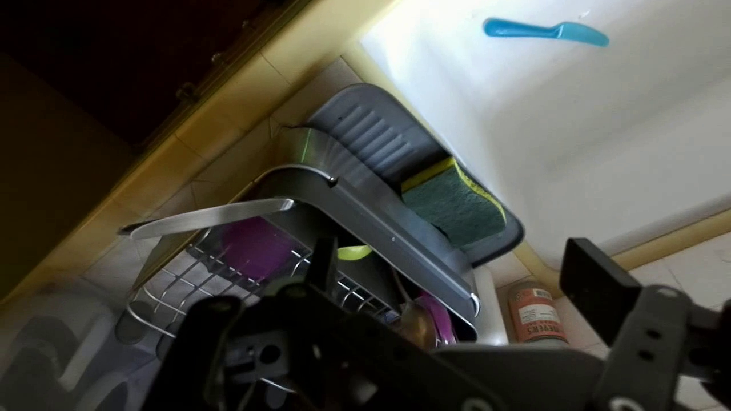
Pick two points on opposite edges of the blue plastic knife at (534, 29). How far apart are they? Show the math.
True size: about 16.9 cm
Endpoints: (484, 25), (606, 36)
Apparent size = sqrt((606 - 484)^2 + (36 - 25)^2) = 122 px
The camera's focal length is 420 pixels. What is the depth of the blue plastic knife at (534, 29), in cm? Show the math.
Depth = focal length * true size / apparent size = 420 * 16.9 / 122 = 58.2 cm
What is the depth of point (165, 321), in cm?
57.6
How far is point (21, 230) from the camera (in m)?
1.03
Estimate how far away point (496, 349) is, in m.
0.10
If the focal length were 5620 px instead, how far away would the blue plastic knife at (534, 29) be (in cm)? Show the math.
Depth = focal length * true size / apparent size = 5620 * 16.9 / 122 = 778.5 cm
